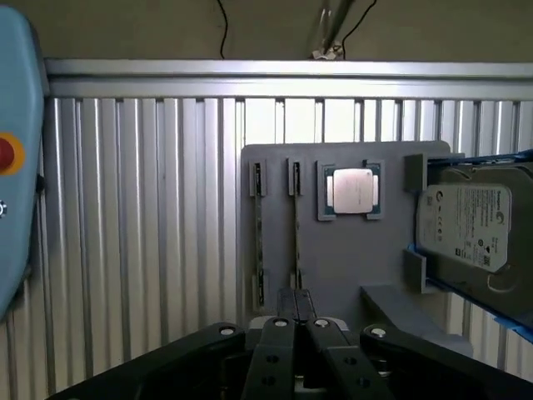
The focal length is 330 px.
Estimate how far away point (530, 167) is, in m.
0.191
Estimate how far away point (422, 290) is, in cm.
29.2
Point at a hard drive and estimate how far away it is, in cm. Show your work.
Position in the image: (475, 212)
Edge pixels: (474, 163), (474, 302)
Size in pixels = 302 - 163 = 139 px
Real size ≈ 10.1 cm
Depth = focal length · real size / size in pixels = 330 · 10.1 / 139 = 24.0 cm
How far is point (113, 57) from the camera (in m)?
1.167
